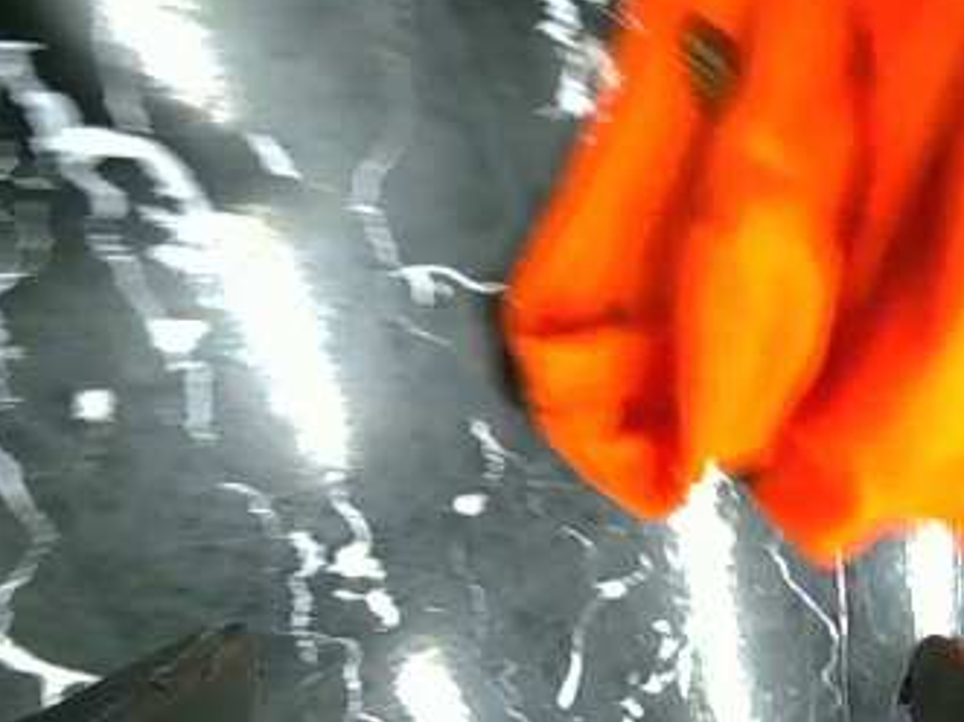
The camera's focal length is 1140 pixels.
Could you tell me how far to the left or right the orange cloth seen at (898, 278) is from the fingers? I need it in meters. 0.071 m to the right.
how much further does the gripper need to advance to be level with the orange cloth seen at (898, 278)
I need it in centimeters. About 13.3 cm.
